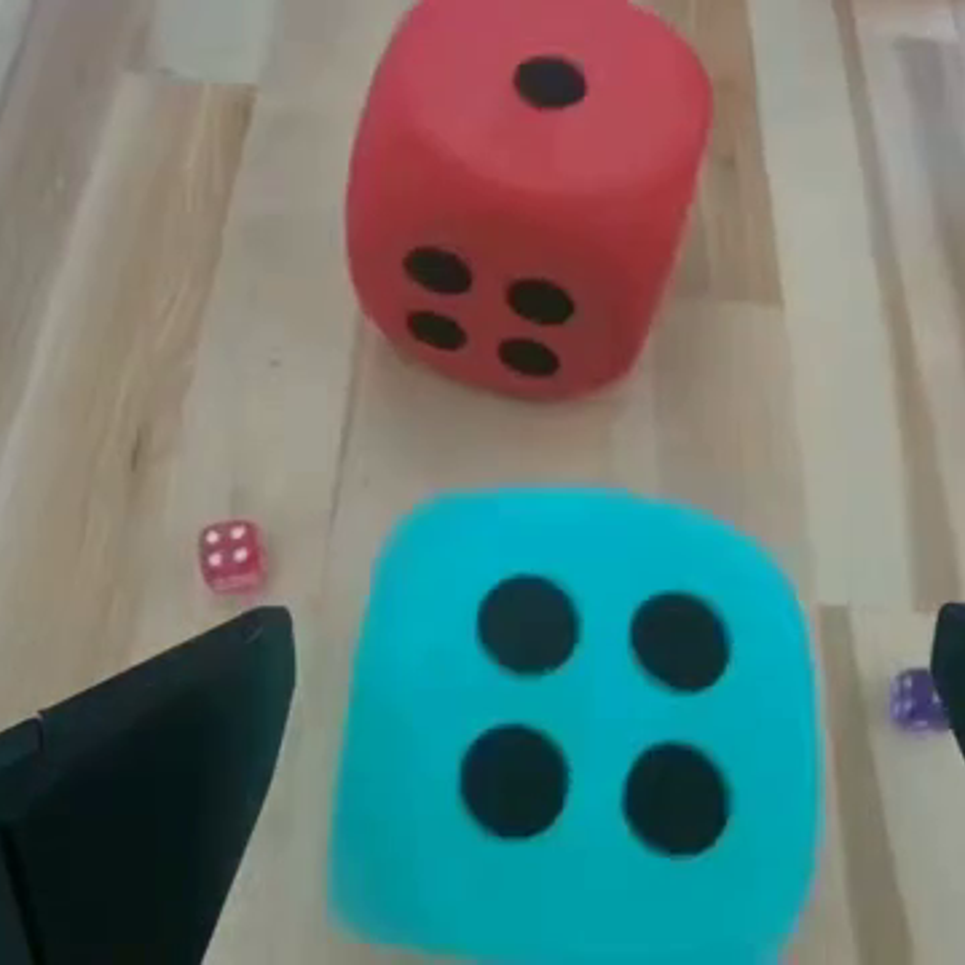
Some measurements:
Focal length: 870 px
Q: Reading the image from right to left, which do you come to first, the tiny translucent red die @ (229, 548) or the small blue die @ (580, 808)?
A: the small blue die
Q: If a radar at the camera scanned the scene, which of the small blue die @ (580, 808) or the tiny translucent red die @ (229, 548) would give the longer echo delay?
A: the tiny translucent red die
Q: Moving the tiny translucent red die @ (229, 548) which way, left or right, would make it less off-centre in the picture?
A: right
Q: Cropping in from just one edge, from which edge, bottom or top, would the tiny translucent red die @ (229, 548) survive longer than the small blue die @ (580, 808)?
A: bottom
